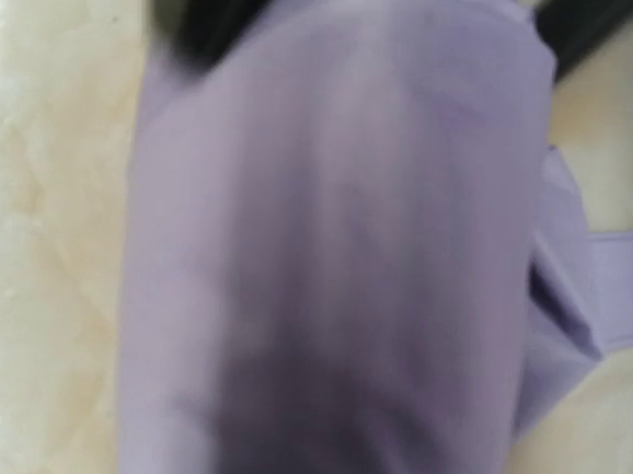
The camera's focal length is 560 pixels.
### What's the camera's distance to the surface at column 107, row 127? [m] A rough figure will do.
0.10

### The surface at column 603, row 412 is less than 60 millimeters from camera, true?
No.

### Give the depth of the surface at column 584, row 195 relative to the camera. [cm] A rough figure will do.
13

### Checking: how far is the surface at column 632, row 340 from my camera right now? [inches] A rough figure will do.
5

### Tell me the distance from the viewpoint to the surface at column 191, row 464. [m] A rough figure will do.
0.09

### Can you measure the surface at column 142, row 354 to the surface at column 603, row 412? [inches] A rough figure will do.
4

